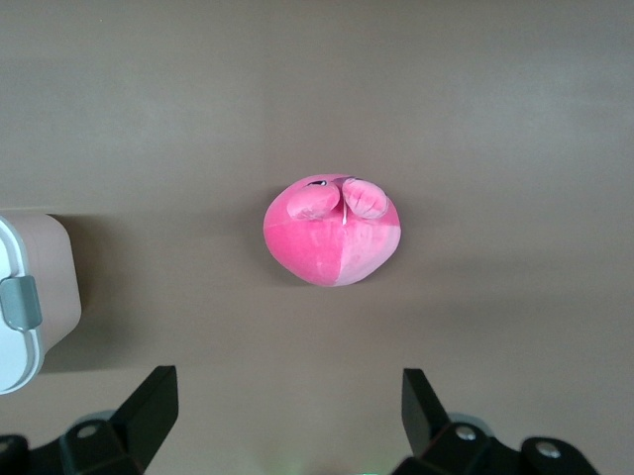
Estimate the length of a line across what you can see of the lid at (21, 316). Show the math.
True size ≈ 18.3 cm
Opposite edges: (21, 241), (21, 387)
Apparent size = 387 − 241 = 146 px
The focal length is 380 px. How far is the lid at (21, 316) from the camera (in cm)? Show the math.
Distance from the camera = focal length × true size / apparent size = 380 × 18.3 / 146 = 47.6 cm
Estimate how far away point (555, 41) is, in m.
0.556
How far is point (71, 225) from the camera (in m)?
0.587
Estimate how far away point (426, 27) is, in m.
0.551
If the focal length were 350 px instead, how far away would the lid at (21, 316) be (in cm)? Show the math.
Distance from the camera = focal length × true size / apparent size = 350 × 18.3 / 146 = 43.9 cm
